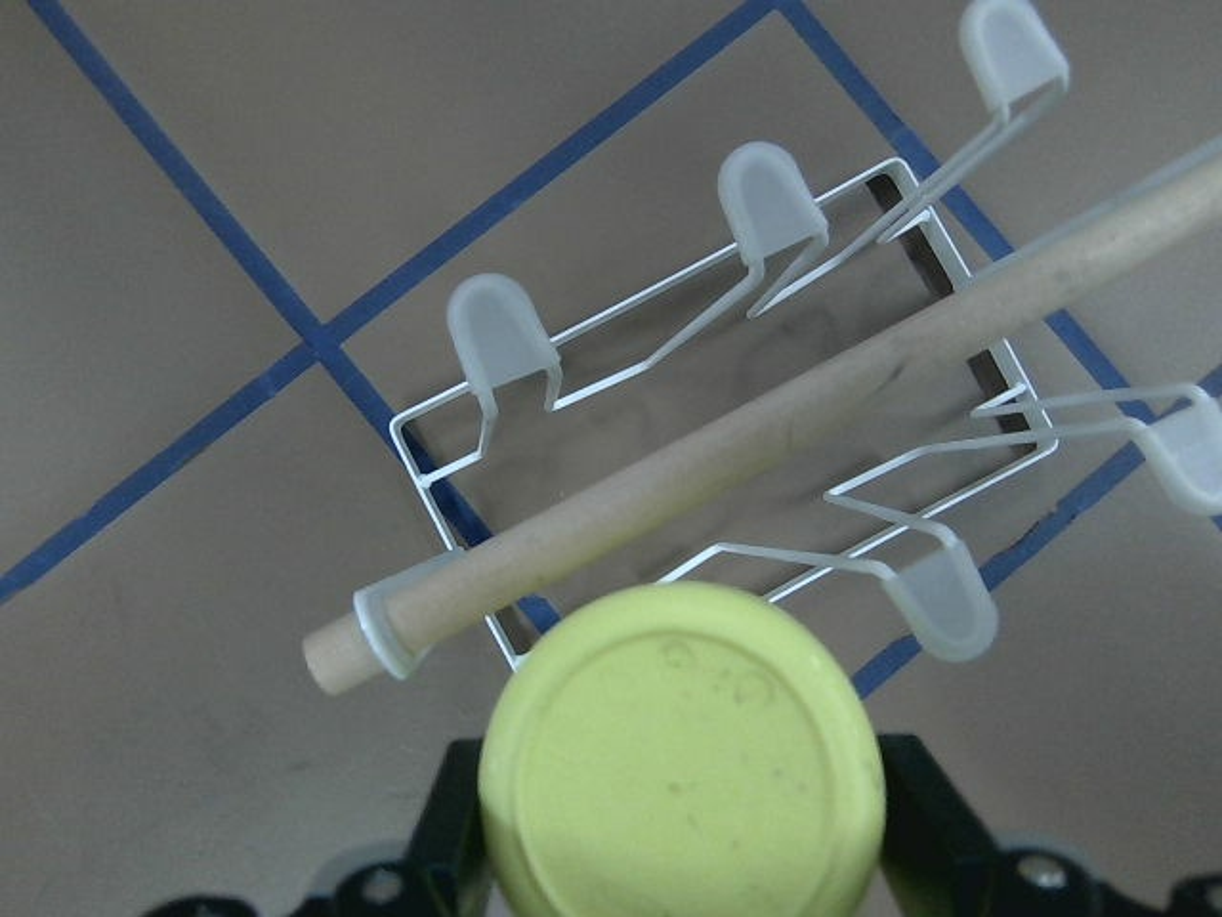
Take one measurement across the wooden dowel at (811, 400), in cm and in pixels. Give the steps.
Real size: about 1.3 cm
Endpoints: (799, 377), (829, 432)
Size in the image = sqrt((829 - 799)^2 + (432 - 377)^2) = 63 px
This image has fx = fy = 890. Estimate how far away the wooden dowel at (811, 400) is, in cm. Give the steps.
Depth = focal length * real size / size in the image = 890 * 1.3 / 63 = 18.4 cm
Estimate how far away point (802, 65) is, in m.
0.356
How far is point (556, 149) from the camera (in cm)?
35.1
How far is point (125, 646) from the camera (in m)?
0.337
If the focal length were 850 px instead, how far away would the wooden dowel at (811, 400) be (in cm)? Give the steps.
Depth = focal length * real size / size in the image = 850 * 1.3 / 63 = 17.5 cm
